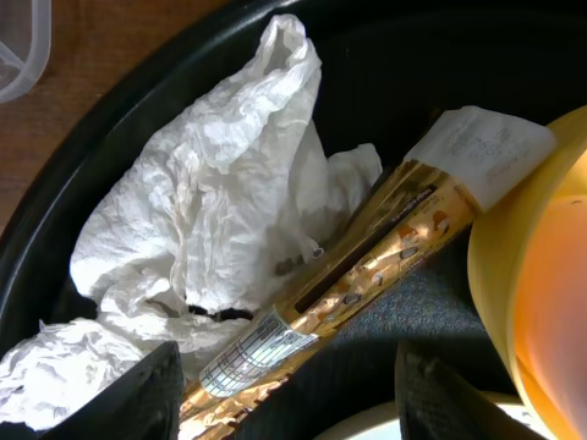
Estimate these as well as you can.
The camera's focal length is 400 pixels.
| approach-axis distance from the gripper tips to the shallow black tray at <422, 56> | 0.07 meters |
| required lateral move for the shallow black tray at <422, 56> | Right |
